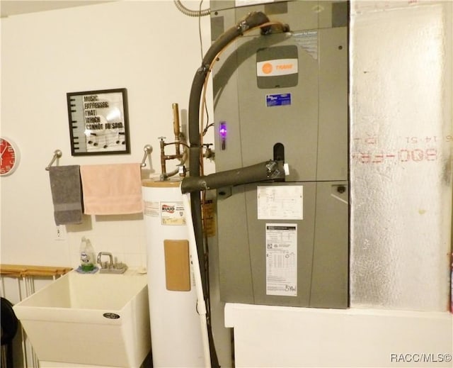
Q1. So how far away from us is the framed black-and-white sign seen at (98, 122) in this picture? Measure in meters. Roughly is fine.
A1. 2.6 metres.

Q2. So how far away from us is the pink towel seen at (112, 188) in this picture? Measure in meters. Roughly is fine.
A2. 2.6 metres.

Q3. So how far away from us is the white specification label seen at (282, 259) in this picture? Measure in meters. Roughly is fine.
A3. 1.9 metres.

Q4. So how far away from us is the gray towel seen at (66, 193) in this picture? Measure in meters. Roughly is fine.
A4. 2.6 metres.

Q5. So how far away from us is the point at (405, 200) in this picture? Measure in meters. Roughly is fine.
A5. 1.9 metres.

